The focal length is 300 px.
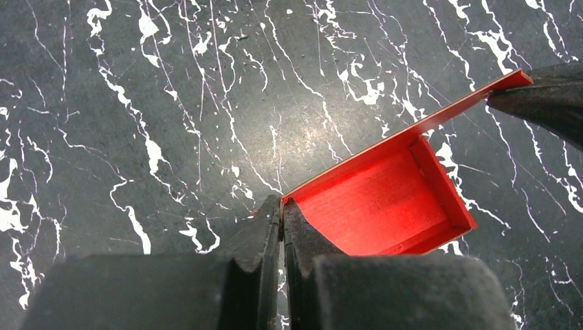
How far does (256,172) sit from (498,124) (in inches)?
8.74

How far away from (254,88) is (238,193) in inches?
3.54

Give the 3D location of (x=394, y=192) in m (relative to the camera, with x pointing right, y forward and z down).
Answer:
(0.091, 0.250, 0.020)

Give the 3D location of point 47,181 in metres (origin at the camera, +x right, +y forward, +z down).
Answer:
(-0.192, 0.237, 0.011)

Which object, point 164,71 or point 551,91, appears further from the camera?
point 164,71

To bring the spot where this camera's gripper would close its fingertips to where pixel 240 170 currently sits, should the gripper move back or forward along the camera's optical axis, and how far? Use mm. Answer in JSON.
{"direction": "forward", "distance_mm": 99}

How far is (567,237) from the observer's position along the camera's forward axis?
0.265 m

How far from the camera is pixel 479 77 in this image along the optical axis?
26.8 cm

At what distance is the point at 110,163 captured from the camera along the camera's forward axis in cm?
24.1

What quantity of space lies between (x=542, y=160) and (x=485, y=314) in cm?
32.0

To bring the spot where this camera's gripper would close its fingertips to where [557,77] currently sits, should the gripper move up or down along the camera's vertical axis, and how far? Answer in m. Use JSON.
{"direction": "up", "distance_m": 0.057}

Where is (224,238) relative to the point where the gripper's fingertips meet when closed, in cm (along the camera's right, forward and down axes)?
(-4.8, 9.5, 4.1)

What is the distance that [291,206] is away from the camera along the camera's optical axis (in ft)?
0.421

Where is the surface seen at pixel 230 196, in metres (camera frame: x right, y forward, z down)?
(-0.046, 0.246, 0.023)

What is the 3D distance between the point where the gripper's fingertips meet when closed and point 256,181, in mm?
102

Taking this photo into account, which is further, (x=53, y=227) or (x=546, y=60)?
(x=546, y=60)

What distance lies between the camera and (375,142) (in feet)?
0.844

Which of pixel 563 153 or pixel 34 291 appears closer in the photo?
pixel 34 291

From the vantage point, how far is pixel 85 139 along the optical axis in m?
0.240

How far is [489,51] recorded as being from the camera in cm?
27.0

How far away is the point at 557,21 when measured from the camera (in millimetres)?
276

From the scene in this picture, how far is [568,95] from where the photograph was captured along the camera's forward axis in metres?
0.123

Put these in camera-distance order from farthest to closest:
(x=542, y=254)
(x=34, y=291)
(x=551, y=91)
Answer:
(x=542, y=254) > (x=34, y=291) > (x=551, y=91)

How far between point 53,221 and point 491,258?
370 millimetres

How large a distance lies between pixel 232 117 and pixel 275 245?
6.84 inches

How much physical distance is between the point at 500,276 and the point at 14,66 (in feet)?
1.468

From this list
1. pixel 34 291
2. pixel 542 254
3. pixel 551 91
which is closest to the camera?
pixel 551 91
